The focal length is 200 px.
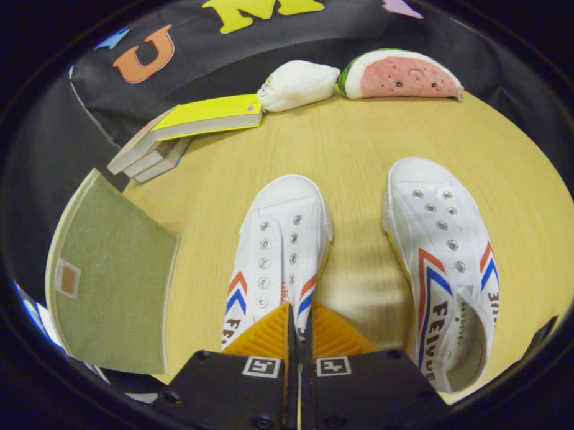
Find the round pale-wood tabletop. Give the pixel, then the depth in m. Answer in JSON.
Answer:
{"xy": [357, 149], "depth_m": 0.253}

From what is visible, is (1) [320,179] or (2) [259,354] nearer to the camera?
(2) [259,354]

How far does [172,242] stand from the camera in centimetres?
25.0

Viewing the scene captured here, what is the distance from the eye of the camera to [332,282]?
0.166 metres

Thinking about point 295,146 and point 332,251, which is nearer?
point 332,251

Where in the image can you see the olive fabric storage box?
[112,286]

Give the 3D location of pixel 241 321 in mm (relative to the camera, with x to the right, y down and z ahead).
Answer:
(-36, 90, 127)

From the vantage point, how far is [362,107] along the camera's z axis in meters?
0.321

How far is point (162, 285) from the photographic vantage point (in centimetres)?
21.4

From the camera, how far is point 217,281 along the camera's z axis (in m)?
0.210

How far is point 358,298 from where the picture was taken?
5.78 inches

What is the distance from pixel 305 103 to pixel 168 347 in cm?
56.9

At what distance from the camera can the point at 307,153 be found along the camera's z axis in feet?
0.936

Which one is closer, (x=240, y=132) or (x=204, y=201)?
(x=204, y=201)

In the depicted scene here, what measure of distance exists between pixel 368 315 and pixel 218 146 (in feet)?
1.451

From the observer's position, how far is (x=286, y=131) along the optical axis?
35.0 centimetres

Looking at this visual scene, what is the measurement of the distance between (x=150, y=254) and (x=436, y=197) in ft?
1.036

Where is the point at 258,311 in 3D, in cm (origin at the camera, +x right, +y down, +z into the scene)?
(-2.2, 7.9, 12.8)
